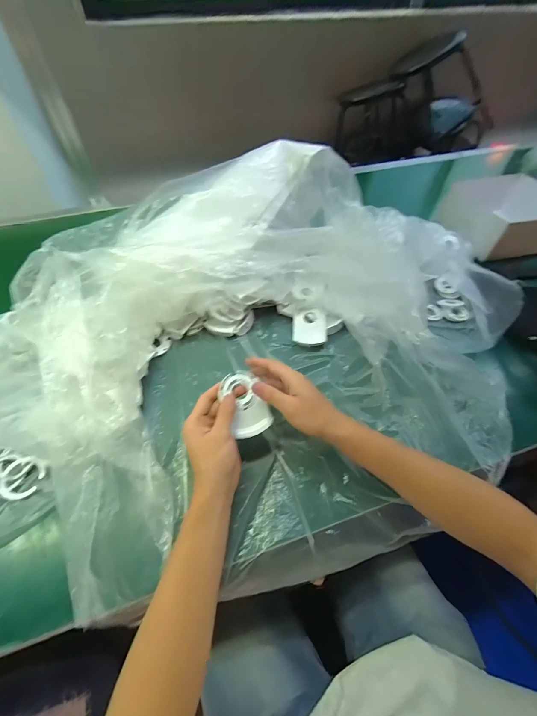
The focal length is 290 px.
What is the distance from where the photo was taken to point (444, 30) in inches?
46.11

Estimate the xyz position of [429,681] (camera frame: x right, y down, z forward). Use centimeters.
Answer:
(19.0, 38.2, 34.1)

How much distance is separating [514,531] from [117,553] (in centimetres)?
41.8

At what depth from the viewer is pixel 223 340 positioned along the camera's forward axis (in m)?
0.52

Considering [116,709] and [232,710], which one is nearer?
[116,709]

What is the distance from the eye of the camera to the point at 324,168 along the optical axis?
517 millimetres

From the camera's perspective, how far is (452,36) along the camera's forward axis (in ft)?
3.86

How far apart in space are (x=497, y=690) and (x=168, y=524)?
397 millimetres

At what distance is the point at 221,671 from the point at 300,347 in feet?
1.60

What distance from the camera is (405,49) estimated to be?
1283mm

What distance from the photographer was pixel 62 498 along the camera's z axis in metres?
0.34

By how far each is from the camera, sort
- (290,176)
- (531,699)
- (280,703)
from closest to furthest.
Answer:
1. (531,699)
2. (280,703)
3. (290,176)

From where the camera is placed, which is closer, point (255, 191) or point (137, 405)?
point (137, 405)

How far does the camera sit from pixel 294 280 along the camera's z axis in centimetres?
55.5

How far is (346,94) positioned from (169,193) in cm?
164.0

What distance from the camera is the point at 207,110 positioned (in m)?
1.90

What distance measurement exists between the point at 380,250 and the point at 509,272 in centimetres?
52.6

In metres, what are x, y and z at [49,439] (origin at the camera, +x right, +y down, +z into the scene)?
(-0.267, 0.099, 0.353)

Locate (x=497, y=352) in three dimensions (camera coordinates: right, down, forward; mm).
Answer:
(419, -10, 528)

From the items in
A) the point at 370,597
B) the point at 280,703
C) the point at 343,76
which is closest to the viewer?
the point at 280,703

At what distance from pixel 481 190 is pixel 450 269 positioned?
1.551 ft

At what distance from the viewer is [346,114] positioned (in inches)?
60.31

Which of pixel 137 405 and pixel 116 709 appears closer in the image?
pixel 116 709
